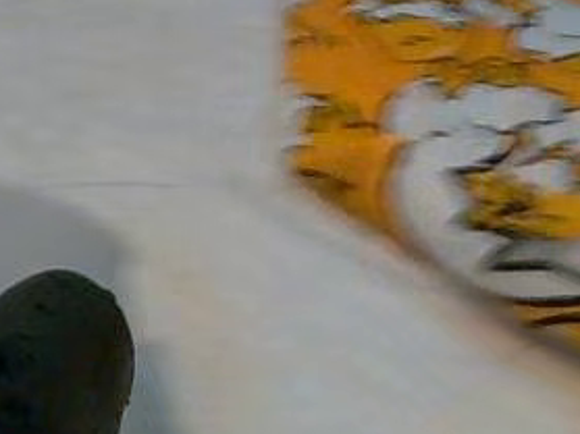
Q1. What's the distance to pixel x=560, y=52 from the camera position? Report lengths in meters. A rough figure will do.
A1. 0.78

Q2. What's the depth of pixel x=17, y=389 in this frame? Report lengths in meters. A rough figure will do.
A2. 0.07

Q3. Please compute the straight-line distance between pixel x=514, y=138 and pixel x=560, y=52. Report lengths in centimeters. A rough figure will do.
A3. 22

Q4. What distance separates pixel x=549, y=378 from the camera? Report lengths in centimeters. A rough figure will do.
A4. 39

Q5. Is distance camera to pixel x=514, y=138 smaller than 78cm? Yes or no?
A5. yes

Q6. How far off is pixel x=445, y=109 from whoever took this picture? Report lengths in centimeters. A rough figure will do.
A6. 65

